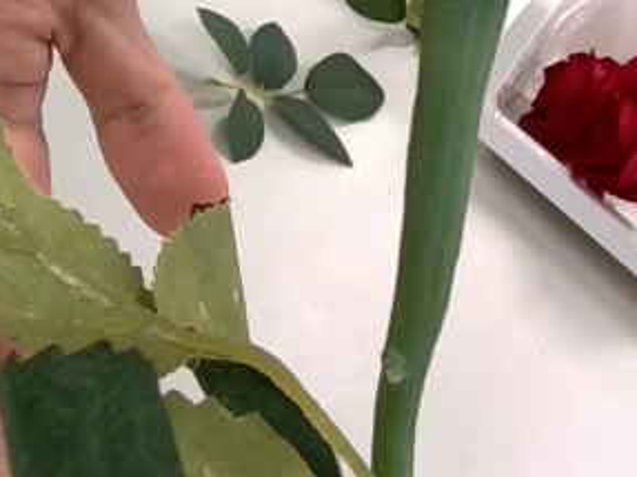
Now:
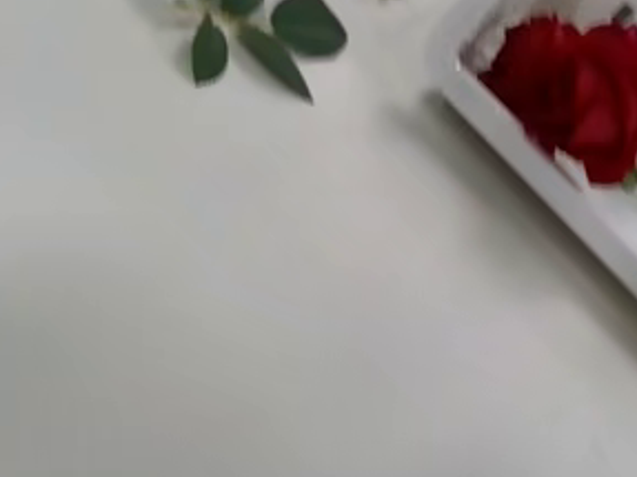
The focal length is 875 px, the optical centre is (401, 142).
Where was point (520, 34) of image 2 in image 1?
[559, 73]
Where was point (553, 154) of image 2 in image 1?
[603, 196]
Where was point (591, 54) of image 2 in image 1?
[632, 87]
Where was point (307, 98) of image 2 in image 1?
[347, 164]
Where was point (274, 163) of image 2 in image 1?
[317, 234]
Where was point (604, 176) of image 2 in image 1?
out of view
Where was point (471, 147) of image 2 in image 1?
[519, 195]
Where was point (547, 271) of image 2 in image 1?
[608, 317]
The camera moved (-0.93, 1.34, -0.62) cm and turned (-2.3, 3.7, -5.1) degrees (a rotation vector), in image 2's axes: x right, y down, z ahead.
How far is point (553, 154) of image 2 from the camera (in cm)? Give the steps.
Same point in image 1: (603, 196)
Lens distortion: small
With the camera's turn undone = (603, 196) rotated by (2.3, -3.7, 5.1) degrees = (540, 175)
Parallax in y = 175 - 154 = 21 px
Pixels from centre = 175 - 142 = 33 px
Depth = (focal length * move down - pixels from centre * move ahead) / parallax = (875 * 1.34 - 33 * (-0.62)) / 21 = (1172.5 - (-20.46)) / 21 = 1192.96 / 21 = 56.8 cm
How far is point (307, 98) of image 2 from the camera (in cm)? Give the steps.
Same point in image 1: (347, 164)
Lens distortion: small
With the camera's turn undone = (347, 164) rotated by (2.3, -3.7, 5.1) degrees = (290, 121)
Parallax in y = 121 - 98 = 23 px
Pixels from centre = 121 - 142 = -21 px
Depth = (focal length * move down - pixels from centre * move ahead) / parallax = (875 * 1.34 - (-21) * (-0.62)) / 23 = (1172.5 - 13.02) / 23 = 1159.48 / 23 = 50.4 cm
